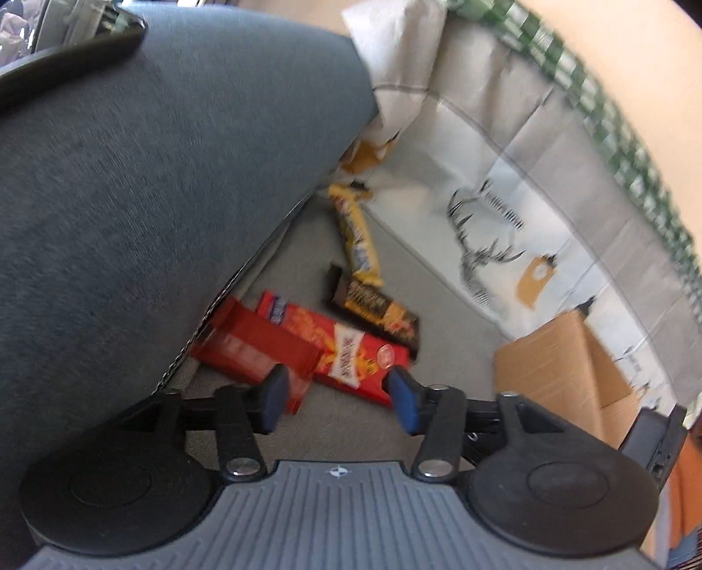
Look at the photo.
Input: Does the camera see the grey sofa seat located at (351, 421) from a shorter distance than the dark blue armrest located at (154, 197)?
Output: no
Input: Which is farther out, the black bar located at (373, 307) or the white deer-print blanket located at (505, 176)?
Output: the white deer-print blanket
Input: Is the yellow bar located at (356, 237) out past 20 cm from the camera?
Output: yes
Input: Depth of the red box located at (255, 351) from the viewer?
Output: 21.0 cm
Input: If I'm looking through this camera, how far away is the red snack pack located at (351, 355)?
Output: 26.1 cm
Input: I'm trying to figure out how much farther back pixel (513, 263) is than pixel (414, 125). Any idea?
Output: 10.7 cm
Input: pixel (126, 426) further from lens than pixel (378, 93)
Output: no
